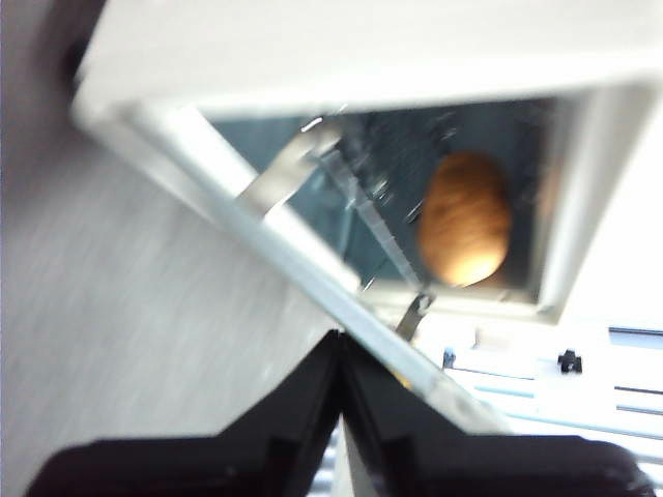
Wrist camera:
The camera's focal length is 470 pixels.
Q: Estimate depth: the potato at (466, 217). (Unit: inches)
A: 11.4 inches
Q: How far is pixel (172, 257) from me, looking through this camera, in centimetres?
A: 25.4 centimetres
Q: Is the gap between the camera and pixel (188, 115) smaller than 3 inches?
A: no
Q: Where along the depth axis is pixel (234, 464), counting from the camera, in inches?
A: 2.1 inches
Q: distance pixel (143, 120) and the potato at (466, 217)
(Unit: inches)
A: 7.7 inches
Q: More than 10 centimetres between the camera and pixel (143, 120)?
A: yes
